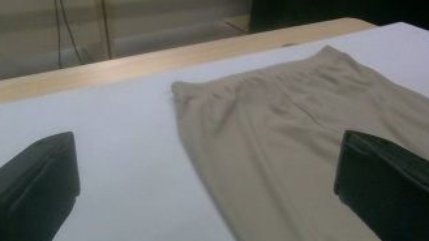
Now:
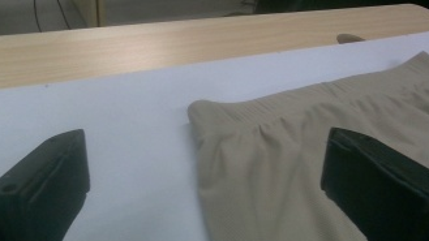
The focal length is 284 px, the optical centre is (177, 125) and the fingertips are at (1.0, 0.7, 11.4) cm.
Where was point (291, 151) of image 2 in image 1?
[228, 100]
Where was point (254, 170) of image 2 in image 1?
[207, 109]
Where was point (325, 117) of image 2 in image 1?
[252, 84]
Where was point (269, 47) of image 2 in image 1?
[231, 56]
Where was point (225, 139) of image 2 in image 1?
[191, 98]
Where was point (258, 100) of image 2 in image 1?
[213, 80]
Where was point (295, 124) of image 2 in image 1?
[232, 88]
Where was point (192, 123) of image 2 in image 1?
[174, 95]
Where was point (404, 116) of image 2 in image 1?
[307, 81]
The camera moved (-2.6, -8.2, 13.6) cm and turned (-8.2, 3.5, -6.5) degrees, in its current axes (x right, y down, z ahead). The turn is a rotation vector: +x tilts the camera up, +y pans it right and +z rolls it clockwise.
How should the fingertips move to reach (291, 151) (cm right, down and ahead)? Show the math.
Match in image 1: (228, 100)
Lens distortion: small
With the camera's turn undone = (228, 100) rotated by (8.2, -3.5, 6.5) degrees = (216, 64)
Disparity in y = 64 - 151 = -87 px
Pixels from centre = 64 - 125 = -61 px
Depth = (focal length * move down - pixels from centre * move ahead) / disparity = (284 * (-8.2) - (-61) * 13.6) / (-87) = (-2328.8 - (-829.6)) / (-87) = -1499.2 / (-87) = 17.2 cm
Right of the camera = (x - centre x) * depth / focal length = (291 - 177) * 17.2 / 284 = 6.9 cm
Down from the camera = (y - centre y) * depth / focal length = (151 - 125) * 17.2 / 284 = 1.6 cm
From the fingertips = (right, down, depth) - fingertips = (6.9, 1.6, 17.2) - (1.0, 0.7, 11.4) = (5.9, 0.9, 5.8) cm
Between the fingers? no
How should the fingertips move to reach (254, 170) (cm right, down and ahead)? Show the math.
Match in image 1: (207, 109)
Lens distortion: small
With the camera's turn undone = (207, 109) rotated by (8.2, -3.5, 6.5) degrees = (194, 70)
Disparity in y = 70 - 170 = -100 px
Pixels from centre = 70 - 125 = -55 px
Depth = (focal length * move down - pixels from centre * move ahead) / disparity = (284 * (-8.2) - (-55) * 13.6) / (-100) = (-2328.8 - (-748)) / (-100) = -1580.8 / (-100) = 15.8 cm
Right of the camera = (x - centre x) * depth / focal length = (254 - 177) * 15.8 / 284 = 4.3 cm
Down from the camera = (y - centre y) * depth / focal length = (170 - 125) * 15.8 / 284 = 2.5 cm
From the fingertips = (right, down, depth) - fingertips = (4.3, 2.5, 15.8) - (1.0, 0.7, 11.4) = (3.3, 1.8, 4.4) cm
Between the fingers? no
